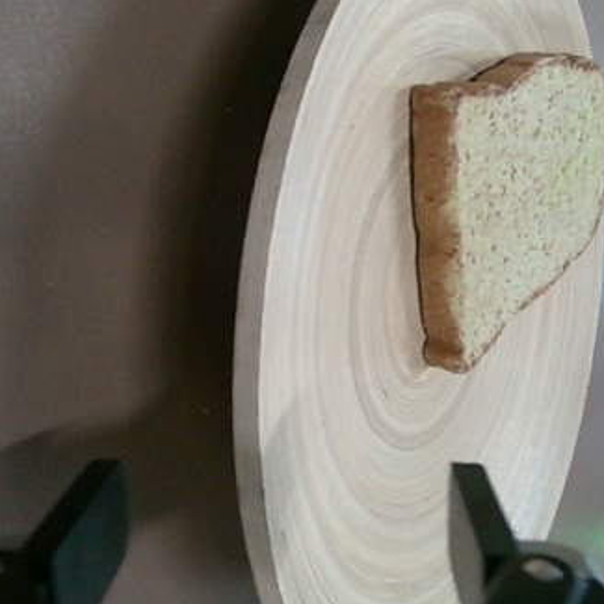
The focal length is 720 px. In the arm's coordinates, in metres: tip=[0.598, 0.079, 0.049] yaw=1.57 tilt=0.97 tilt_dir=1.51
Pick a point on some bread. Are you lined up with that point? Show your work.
Bread: pixel (508, 144)
Spot straight below the gripper: (259, 508)
Error right in the picture ≈ 0.172 m
Error up in the picture ≈ 0.084 m
Picture right, in the arm's axes = (cos(yaw), sin(yaw)) = (cos(1.57), sin(1.57)) = (0.001, 1.000)
Picture up, in the arm's axes = (-sin(yaw), cos(yaw)) = (-1.000, 0.001)
Move = error right × picture right + error up × picture up = 0.172 × (0.001, 1.000) + 0.084 × (-1.000, 0.001) = (-0.084, 0.172) m
Goal = tip + move = (0.598, 0.079) + (-0.084, 0.172) = (0.514, 0.251) m
Length of the move = √((-0.084)² + 0.172²) = 0.191 m
Lined up (within 0.02 m)? 0.191 ≥ 0.02, so no
